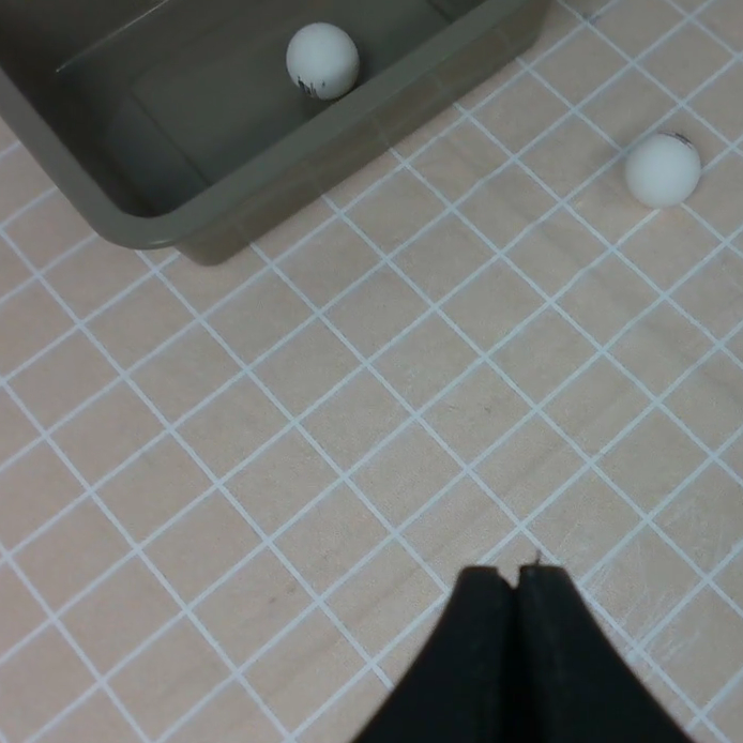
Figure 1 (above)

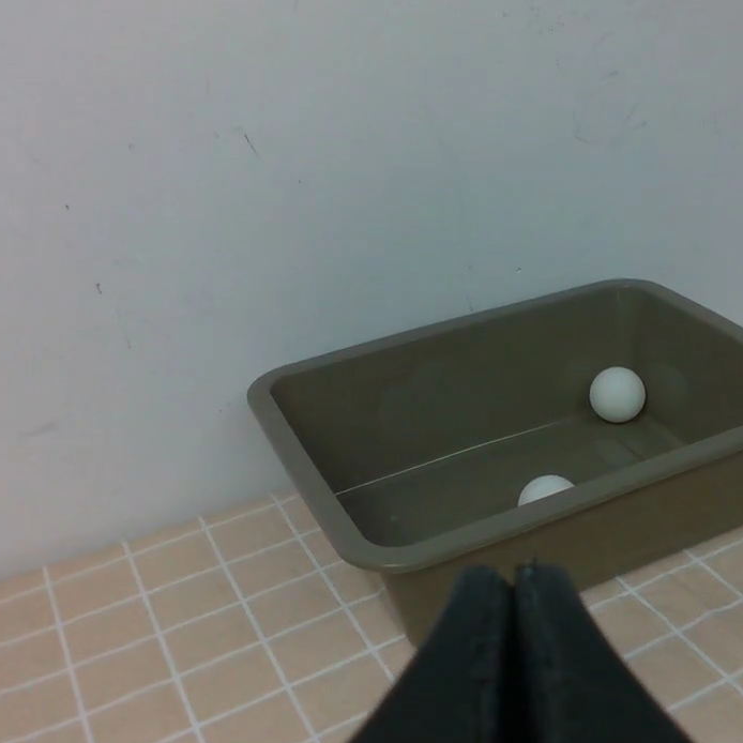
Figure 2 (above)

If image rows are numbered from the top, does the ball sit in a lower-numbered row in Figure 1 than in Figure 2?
yes
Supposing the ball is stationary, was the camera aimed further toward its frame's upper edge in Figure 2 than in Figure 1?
yes
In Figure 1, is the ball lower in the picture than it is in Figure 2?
no
